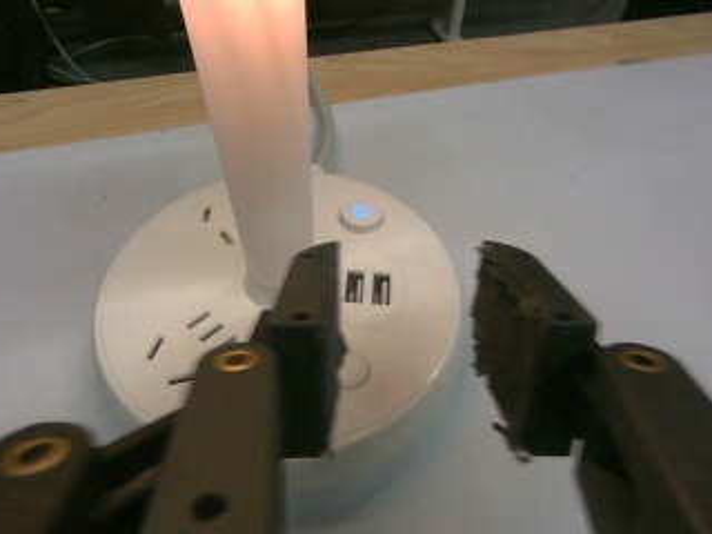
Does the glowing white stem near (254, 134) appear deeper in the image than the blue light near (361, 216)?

No

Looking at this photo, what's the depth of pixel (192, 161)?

Roughly 24.1 centimeters from the viewpoint.

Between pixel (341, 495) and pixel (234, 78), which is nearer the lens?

Pretty sure it's pixel (234, 78).

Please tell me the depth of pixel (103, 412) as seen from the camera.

Roughly 15.7 centimeters from the viewpoint.

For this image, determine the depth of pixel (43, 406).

15.8 centimeters or so.

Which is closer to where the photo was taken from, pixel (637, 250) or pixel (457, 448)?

Should be pixel (457, 448).

